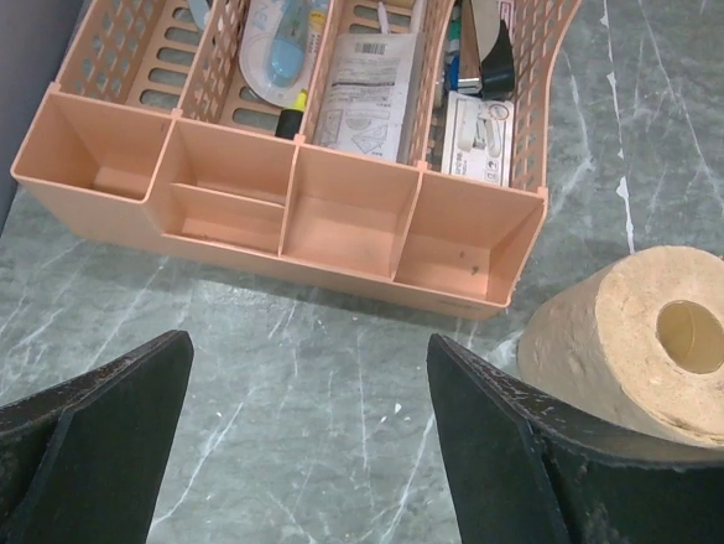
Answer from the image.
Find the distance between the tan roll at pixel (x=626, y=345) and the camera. approx. 262 millimeters
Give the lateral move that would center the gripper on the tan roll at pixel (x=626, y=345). 162 millimeters to the right
